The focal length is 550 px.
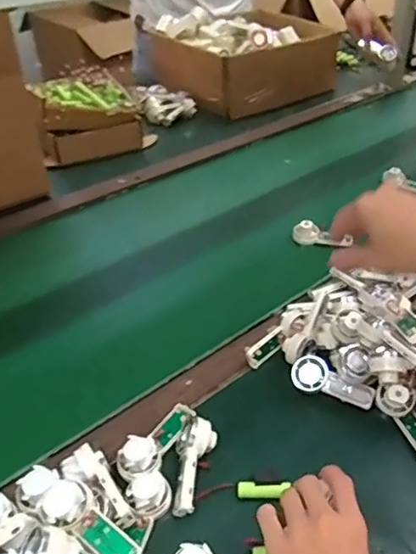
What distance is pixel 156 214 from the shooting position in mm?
1041

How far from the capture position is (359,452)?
0.549m

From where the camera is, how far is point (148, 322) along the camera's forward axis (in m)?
1.011

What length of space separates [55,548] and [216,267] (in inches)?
29.05

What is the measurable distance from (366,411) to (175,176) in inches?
25.07

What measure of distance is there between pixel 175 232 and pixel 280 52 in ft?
1.526

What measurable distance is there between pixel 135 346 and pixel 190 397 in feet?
1.237

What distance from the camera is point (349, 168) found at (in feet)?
4.142

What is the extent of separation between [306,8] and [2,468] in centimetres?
170.6

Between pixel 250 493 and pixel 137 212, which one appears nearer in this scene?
pixel 250 493

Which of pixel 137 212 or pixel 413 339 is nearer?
pixel 413 339

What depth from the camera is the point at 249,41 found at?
116.7cm

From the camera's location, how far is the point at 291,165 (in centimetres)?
120.3

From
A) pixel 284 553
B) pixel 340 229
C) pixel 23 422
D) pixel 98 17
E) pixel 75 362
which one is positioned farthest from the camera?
pixel 98 17

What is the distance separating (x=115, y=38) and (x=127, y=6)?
0.333 ft

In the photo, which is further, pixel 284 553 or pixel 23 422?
pixel 23 422

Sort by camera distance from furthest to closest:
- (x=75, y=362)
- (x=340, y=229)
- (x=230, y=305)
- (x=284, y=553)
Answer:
(x=230, y=305)
(x=75, y=362)
(x=340, y=229)
(x=284, y=553)

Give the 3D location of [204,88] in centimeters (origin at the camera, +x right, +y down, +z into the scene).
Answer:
(0.0, -40.7, 122.3)

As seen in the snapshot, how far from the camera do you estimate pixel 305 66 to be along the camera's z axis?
121.9cm

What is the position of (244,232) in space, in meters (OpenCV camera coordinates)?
(0.083, -0.091, 1.157)

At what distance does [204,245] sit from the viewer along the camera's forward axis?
3.644 feet

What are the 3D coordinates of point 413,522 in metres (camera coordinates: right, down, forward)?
(0.193, 0.230, 0.484)

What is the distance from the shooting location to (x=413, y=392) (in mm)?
564
